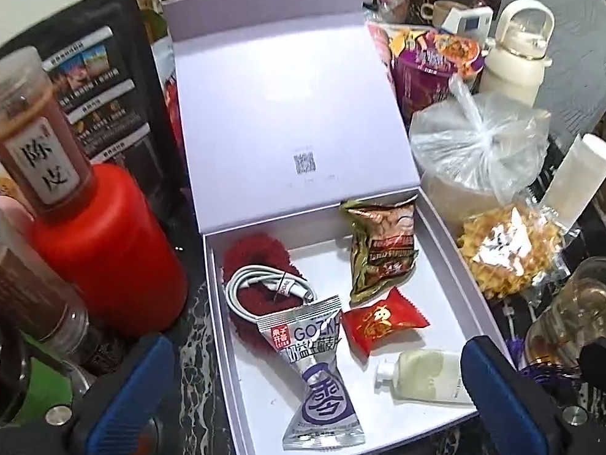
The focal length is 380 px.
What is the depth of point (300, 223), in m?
0.366
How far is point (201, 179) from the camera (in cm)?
34.8
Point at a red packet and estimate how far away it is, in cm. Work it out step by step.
Location: (371, 322)
Edge pixels: (347, 338), (413, 305)
Span in the image = sqrt((413 - 347)**2 + (338 - 305)**2) = 74 px
Physical span ~ 6.5 cm
Depth = focal length * physical span / span in the image = 380 * 6.5 / 74 = 33.4 cm
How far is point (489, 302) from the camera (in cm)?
35.3
